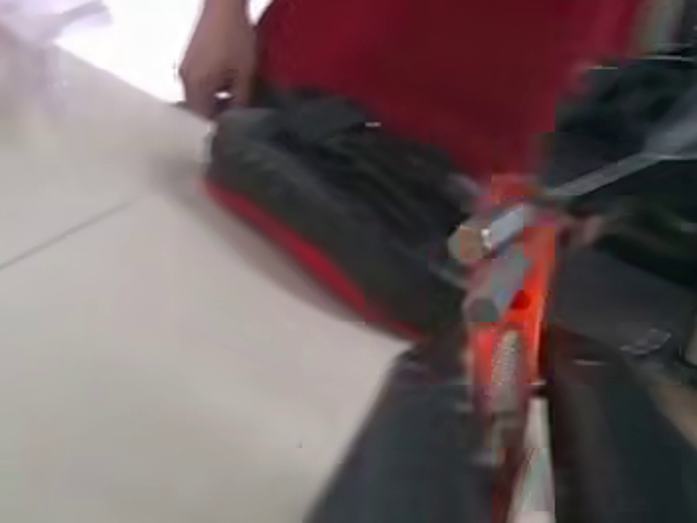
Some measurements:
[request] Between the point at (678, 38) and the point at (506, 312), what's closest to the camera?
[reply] the point at (506, 312)
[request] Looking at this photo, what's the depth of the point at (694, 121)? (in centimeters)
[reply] roughly 11.4 centimeters
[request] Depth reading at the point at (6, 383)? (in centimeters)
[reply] roughly 27.7 centimeters
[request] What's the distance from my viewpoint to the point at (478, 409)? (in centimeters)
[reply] roughly 7.1 centimeters
